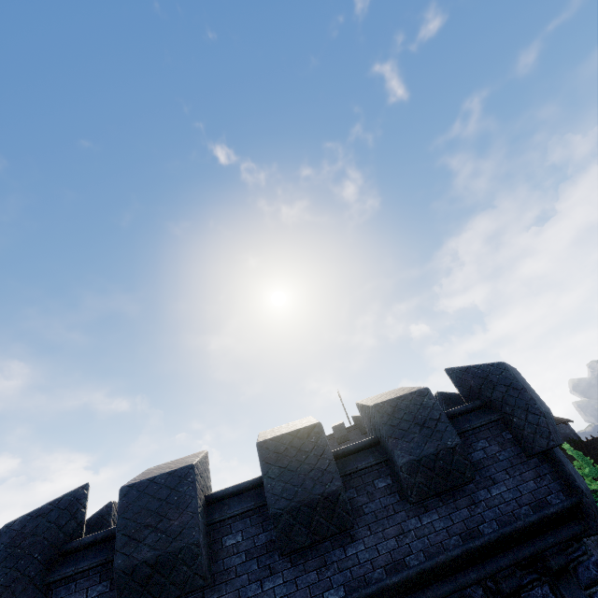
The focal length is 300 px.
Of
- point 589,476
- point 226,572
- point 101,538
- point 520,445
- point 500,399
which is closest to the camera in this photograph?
point 226,572

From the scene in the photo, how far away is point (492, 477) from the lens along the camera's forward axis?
5.88 m

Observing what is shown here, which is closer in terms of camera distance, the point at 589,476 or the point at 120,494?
the point at 120,494

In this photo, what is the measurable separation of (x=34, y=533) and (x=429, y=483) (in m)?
7.15

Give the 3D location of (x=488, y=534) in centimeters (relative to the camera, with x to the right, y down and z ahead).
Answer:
(335, 418, 530)

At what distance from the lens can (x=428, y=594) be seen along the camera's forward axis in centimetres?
493

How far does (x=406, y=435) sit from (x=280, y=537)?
292 cm

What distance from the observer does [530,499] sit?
565cm

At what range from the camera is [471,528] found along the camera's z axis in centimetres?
540

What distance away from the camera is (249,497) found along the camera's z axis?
5766 millimetres

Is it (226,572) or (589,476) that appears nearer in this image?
(226,572)

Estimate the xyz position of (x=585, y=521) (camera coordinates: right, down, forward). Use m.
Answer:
(5.25, 4.08, 5.48)

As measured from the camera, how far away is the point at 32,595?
4.86 metres

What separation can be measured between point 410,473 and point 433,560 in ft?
4.29

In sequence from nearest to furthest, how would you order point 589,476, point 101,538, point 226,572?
point 226,572 → point 101,538 → point 589,476

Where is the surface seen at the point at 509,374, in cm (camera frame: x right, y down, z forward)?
(469, 167, 666)

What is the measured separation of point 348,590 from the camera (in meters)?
4.94

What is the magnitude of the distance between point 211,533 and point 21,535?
322cm

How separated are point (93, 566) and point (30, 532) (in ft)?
4.32

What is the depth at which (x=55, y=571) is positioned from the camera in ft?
16.8

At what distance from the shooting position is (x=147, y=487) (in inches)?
215

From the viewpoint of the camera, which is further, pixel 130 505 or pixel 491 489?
pixel 491 489

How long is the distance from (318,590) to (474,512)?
311cm
